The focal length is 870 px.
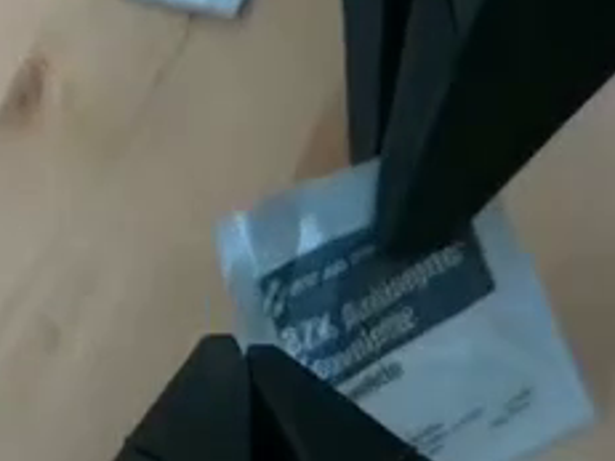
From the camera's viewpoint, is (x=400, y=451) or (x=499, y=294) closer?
(x=400, y=451)

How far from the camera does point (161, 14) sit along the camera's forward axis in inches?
7.11

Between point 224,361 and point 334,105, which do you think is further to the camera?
point 334,105

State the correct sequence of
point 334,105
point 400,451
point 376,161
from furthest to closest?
point 334,105
point 376,161
point 400,451

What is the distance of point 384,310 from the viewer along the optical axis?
131mm

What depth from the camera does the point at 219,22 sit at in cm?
17.8

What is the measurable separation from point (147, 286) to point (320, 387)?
2.84 inches

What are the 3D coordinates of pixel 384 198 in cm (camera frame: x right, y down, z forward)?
(1.0, -0.5, 12.5)

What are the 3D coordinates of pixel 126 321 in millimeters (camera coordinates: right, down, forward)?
(-33, 17, 155)

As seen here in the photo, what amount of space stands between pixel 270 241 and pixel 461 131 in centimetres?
3.1

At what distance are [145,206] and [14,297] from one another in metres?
0.030

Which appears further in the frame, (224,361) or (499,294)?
(499,294)

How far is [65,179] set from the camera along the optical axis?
16.7cm

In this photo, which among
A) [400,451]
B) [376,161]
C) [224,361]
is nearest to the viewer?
[400,451]

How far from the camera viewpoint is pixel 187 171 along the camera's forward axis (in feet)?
0.544

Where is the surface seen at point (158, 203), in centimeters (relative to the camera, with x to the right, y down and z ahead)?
(-2.9, -0.5, 16.4)

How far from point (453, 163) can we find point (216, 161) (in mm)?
61

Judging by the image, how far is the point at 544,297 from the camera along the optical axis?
139 mm

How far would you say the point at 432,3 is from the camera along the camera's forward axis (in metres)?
0.109

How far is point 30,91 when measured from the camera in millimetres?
175

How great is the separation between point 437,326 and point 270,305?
2.6 cm

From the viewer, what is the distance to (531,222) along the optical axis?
0.158 m
